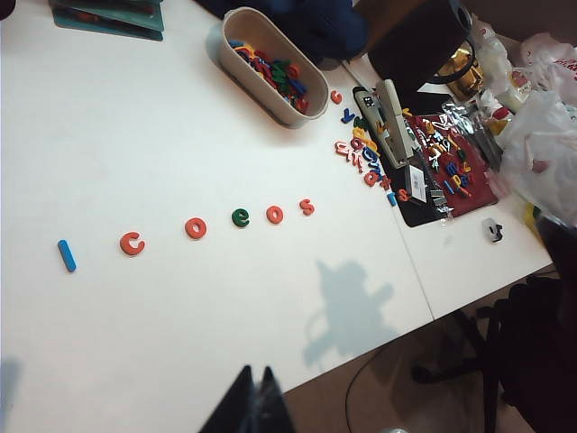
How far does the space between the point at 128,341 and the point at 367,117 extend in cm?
56.0

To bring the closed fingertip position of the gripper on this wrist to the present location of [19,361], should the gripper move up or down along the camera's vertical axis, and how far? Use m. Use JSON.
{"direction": "down", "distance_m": 0.084}

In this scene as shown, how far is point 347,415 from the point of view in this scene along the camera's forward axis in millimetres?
1469

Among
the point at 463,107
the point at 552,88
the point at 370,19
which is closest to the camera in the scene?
the point at 370,19

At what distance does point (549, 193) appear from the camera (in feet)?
3.321

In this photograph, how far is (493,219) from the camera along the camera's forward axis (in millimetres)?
918

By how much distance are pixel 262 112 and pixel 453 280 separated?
1.486 feet

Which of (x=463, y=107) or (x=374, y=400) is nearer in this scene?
(x=463, y=107)

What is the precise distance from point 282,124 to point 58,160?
31.9 centimetres

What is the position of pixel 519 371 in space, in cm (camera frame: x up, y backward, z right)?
(-45.4, -121.5, 66.0)

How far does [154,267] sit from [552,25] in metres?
1.494

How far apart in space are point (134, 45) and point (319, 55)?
0.303 metres

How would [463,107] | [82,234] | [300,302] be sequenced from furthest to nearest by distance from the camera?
[463,107]
[300,302]
[82,234]

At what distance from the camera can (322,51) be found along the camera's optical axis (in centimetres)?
68.6

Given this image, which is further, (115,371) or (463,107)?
(463,107)

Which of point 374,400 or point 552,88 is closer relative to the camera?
point 552,88

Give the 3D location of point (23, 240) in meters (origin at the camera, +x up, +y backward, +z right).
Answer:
(-0.021, -0.382, -0.253)

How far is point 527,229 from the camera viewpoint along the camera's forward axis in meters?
0.998

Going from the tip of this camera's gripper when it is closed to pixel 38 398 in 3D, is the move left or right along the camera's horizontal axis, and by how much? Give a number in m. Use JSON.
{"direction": "left", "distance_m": 0.210}

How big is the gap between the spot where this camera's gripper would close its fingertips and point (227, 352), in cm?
38.4

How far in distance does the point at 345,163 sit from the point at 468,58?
494mm

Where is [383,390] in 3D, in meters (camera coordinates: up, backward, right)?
(-0.672, -1.601, 0.340)

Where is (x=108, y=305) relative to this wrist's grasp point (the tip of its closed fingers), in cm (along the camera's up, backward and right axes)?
(-4.8, -30.9, -17.5)

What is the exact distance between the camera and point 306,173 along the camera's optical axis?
62.6 cm

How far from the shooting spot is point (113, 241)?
1.401 feet

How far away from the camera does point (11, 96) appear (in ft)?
1.376

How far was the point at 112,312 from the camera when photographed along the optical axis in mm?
404
